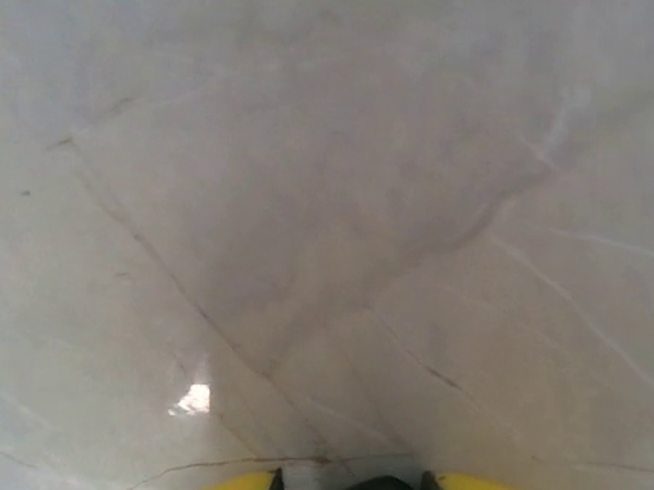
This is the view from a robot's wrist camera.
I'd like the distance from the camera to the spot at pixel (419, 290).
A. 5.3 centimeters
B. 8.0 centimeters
B
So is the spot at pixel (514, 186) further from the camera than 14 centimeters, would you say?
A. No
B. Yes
A
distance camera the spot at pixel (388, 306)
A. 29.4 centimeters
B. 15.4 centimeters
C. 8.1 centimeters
C
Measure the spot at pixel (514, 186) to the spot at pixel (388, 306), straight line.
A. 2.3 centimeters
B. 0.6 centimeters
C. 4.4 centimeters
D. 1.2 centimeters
A
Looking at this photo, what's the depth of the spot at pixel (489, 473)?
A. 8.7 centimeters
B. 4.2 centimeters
A
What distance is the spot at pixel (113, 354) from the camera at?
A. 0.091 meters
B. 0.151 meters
A
